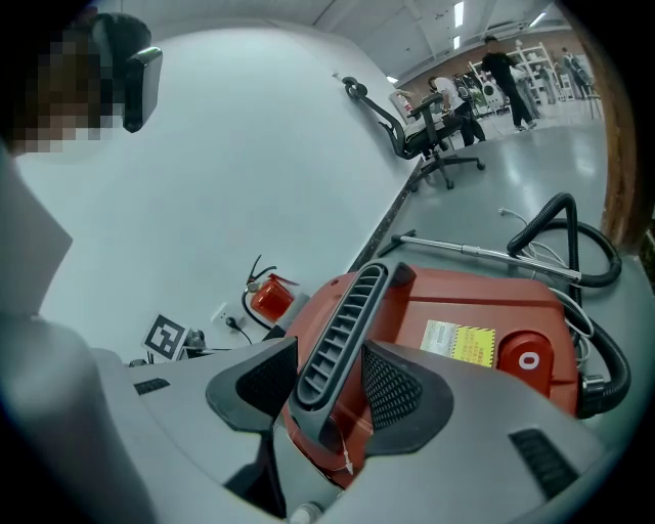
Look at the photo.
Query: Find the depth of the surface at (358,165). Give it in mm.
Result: 919
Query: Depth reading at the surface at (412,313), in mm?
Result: 107
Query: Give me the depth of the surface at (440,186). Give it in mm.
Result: 1014
